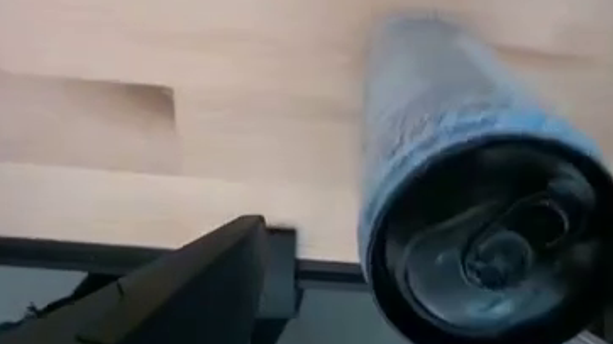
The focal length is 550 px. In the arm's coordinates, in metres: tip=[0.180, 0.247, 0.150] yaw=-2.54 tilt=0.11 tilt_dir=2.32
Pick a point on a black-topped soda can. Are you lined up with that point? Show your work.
Black-topped soda can: at (497, 217)
Where the gripper would land: (442, 231)
Gap right in the image ≈ 0.009 m
Gap up in the image ≈ 0.006 m
Image right, in the arm's axes = (cos(yaw), sin(yaw)) = (cos(-2.54), sin(-2.54)) = (-0.824, -0.566)
Image up, in the arm's axes = (-sin(yaw), cos(yaw)) = (0.566, -0.824)
Move = gap right × image right + gap up × image up = 0.009 × (-0.824, -0.566) + 0.006 × (0.566, -0.824) = (-0.004, -0.010) m
Target = tip + move = (0.180, 0.247) + (-0.004, -0.010) = (0.176, 0.237) m
Distance to move = √((-0.004)² + (-0.010)²) = 0.011 m
Lined up (within 0.02 m)? 0.011 < 0.02, so yes
